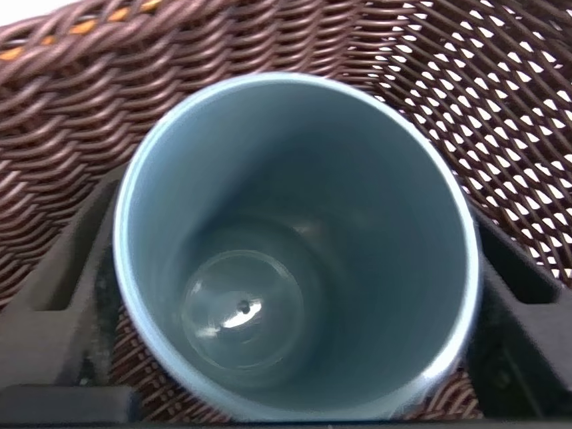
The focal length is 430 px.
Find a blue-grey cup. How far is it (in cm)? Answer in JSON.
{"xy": [295, 238], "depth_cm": 16.4}
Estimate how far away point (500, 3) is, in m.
0.167
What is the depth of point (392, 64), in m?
0.207
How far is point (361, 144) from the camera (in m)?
0.112
